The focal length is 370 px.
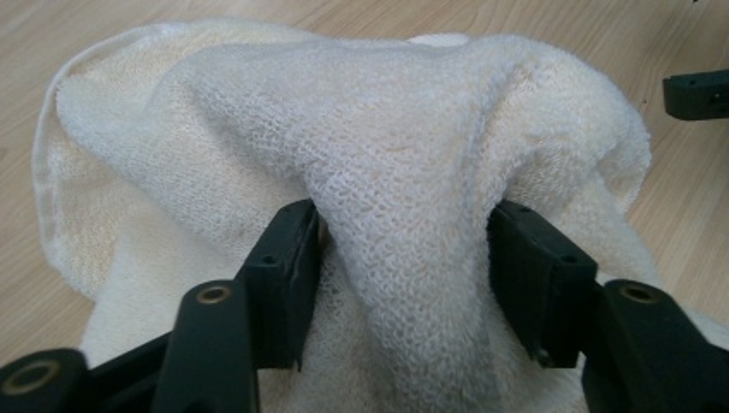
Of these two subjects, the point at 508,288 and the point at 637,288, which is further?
the point at 508,288

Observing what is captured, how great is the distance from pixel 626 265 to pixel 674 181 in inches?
5.22

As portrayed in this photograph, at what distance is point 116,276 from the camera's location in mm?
161

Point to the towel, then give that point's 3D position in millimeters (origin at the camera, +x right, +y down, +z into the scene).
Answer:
(387,129), at (5, -18, 86)

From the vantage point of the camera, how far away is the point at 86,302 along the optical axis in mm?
178

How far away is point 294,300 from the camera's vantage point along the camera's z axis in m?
0.08

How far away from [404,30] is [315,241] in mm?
198

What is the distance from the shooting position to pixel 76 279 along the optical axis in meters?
0.17

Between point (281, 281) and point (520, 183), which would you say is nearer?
point (281, 281)

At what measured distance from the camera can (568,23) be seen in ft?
0.81

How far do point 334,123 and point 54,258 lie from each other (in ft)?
0.54

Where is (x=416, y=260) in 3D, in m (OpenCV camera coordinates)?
(0.011, 0.011, 0.077)

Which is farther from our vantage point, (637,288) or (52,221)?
(52,221)

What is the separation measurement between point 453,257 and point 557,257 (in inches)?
0.78

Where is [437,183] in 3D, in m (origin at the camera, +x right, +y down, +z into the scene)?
(0.016, -0.005, 0.082)

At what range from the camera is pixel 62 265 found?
170mm

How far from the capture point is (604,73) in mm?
233

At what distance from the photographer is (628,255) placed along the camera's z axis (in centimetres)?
11.6
